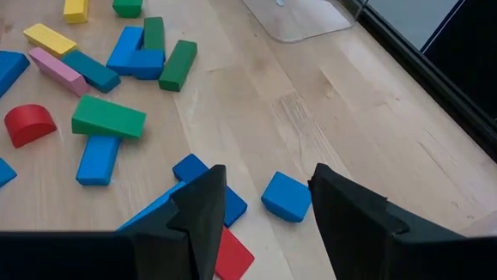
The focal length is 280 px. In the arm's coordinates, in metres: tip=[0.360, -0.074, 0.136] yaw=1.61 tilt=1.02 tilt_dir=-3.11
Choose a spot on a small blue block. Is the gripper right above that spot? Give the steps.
Small blue block: at (287, 196)
Spot straight below the gripper: (255, 261)
Offset right in the picture ≈ 0.026 m
Offset up in the picture ≈ 0.047 m
Picture right, in the arm's axes = (cos(yaw), sin(yaw)) = (cos(1.61), sin(1.61)) = (-0.039, 0.999)
Picture up, in the arm's axes = (-sin(yaw), cos(yaw)) = (-0.999, -0.039)
Move = offset right * picture right + offset up * picture up = 0.026 * (-0.039, 0.999) + 0.047 * (-0.999, -0.039) = (-0.048, 0.024) m
Target = tip + move = (0.360, -0.074) + (-0.048, 0.024) = (0.312, -0.050) m
Length of the move = sqrt((-0.048)^2 + 0.024^2) = 0.054 m
Lined up (within 0.02 m)? 0.054 >= 0.02, so no
